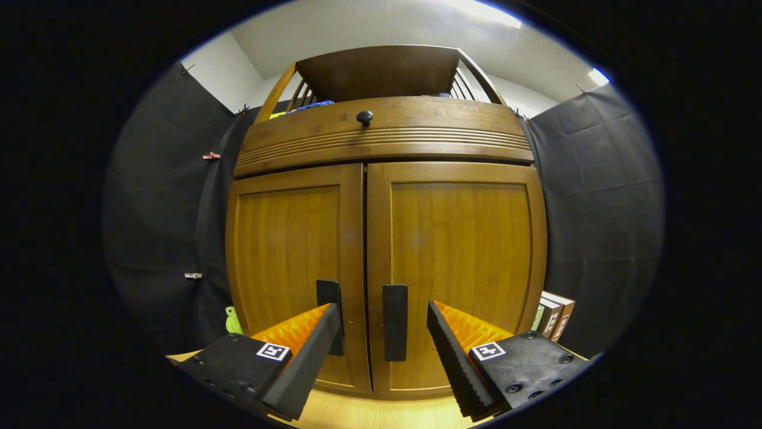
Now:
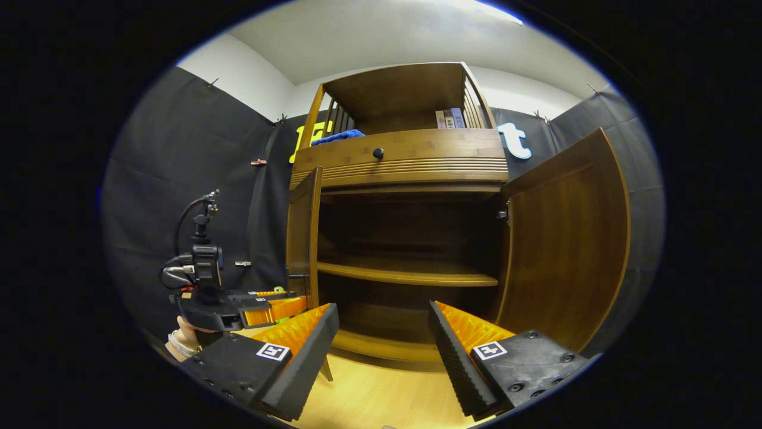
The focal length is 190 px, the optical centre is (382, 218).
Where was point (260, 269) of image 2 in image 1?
[213, 282]
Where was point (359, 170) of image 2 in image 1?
[333, 141]
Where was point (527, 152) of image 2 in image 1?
hidden
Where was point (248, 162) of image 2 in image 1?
[200, 156]
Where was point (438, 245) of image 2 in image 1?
hidden
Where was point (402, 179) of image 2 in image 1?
[399, 152]
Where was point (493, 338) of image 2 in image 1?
on the gripper
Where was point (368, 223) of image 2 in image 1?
hidden
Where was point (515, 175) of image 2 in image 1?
hidden
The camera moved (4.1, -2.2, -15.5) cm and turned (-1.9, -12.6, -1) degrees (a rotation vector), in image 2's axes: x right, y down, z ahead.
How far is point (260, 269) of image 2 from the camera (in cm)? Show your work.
Match in image 1: (213, 282)
Lens distortion: too large to triangulate
Depth by eye ≈ 101.0 cm
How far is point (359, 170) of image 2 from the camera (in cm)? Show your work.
Match in image 1: (333, 141)
Lens distortion: too large to triangulate
Depth by eye ≈ 44.0 cm
